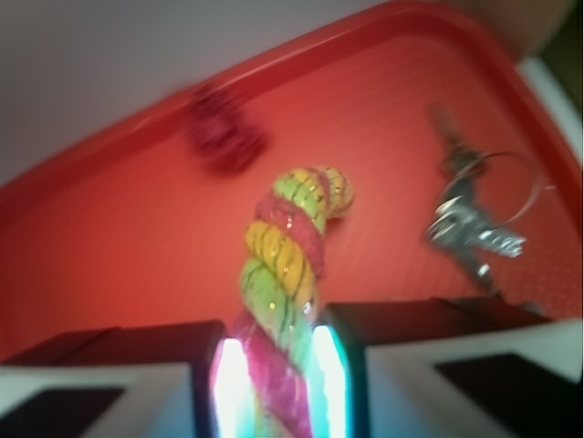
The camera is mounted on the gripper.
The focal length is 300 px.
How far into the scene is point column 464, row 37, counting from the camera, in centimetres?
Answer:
19.5 cm
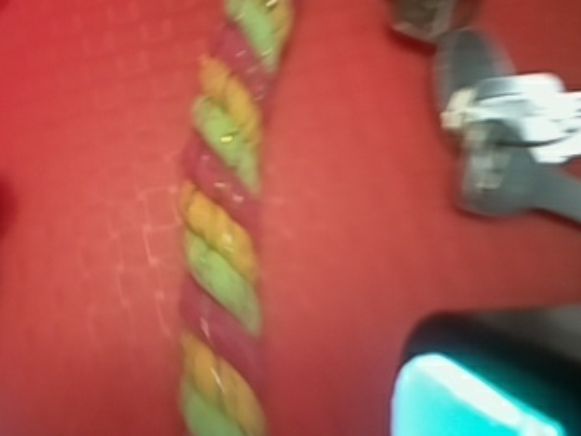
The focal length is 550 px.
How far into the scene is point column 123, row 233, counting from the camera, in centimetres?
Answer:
13.4 cm
